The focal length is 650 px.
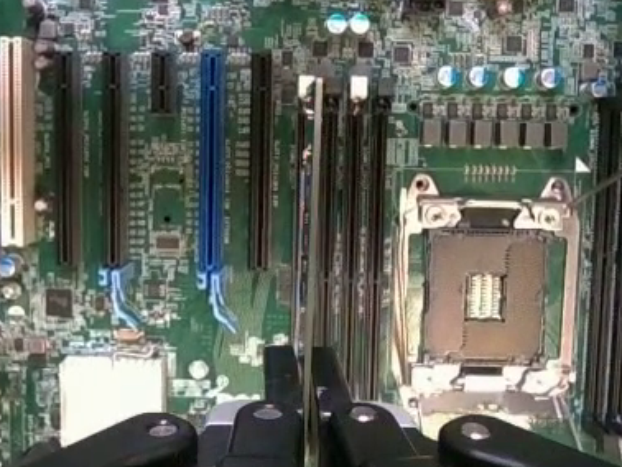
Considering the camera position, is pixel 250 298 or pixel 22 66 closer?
pixel 22 66

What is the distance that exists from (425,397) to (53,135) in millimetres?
193

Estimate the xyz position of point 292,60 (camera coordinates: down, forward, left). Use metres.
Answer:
(-0.072, 0.266, 0.008)

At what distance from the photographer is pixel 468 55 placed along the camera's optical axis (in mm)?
270

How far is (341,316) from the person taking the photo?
280mm

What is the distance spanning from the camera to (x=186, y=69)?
26.5 centimetres

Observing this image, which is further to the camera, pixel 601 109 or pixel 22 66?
pixel 601 109

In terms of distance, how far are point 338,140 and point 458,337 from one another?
0.098m

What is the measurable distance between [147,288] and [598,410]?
198 mm

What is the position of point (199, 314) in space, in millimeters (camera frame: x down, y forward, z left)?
(35, 280, 48)

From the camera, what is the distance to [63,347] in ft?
0.917

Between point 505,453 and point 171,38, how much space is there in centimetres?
21.5

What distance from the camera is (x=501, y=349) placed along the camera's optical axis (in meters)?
0.286

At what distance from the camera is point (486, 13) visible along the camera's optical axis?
0.267m

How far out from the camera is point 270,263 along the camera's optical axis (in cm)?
27.8

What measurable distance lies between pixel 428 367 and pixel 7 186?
19.1cm

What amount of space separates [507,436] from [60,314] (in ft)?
0.718

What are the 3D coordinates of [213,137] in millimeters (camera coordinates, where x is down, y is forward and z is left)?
(-39, 260, 40)

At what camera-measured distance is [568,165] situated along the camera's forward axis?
27.8cm

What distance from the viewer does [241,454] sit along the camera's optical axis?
97mm

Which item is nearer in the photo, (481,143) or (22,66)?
(22,66)
